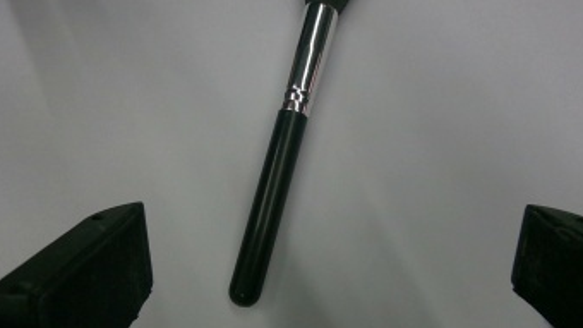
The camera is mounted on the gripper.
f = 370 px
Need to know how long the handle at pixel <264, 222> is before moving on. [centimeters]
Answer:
7
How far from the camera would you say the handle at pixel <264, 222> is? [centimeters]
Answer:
14
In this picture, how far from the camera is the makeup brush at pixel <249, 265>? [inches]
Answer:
5
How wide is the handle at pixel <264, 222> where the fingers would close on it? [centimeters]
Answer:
1
